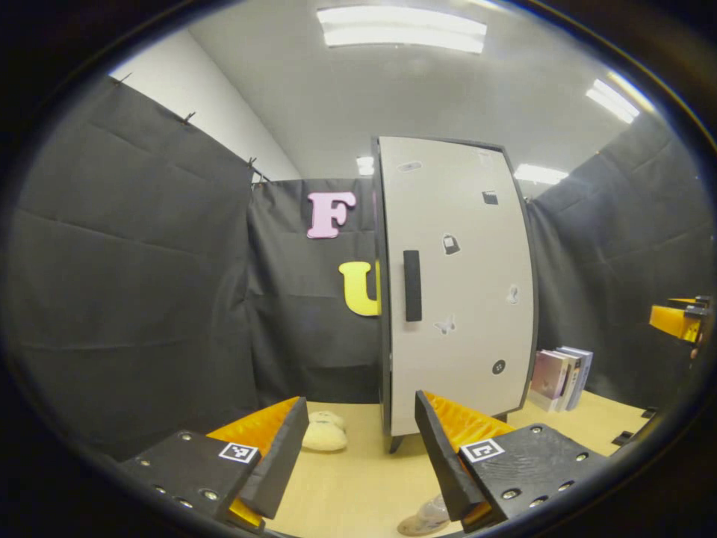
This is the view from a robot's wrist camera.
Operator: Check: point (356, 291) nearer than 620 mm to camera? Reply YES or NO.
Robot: NO
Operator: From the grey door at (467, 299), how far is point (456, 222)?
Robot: 207 mm
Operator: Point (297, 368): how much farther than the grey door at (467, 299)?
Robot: 568 mm
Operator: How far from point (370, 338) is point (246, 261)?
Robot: 826 mm
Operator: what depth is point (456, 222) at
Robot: 532 mm
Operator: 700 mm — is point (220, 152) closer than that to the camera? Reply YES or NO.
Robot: NO
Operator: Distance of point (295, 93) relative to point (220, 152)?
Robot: 1519 mm
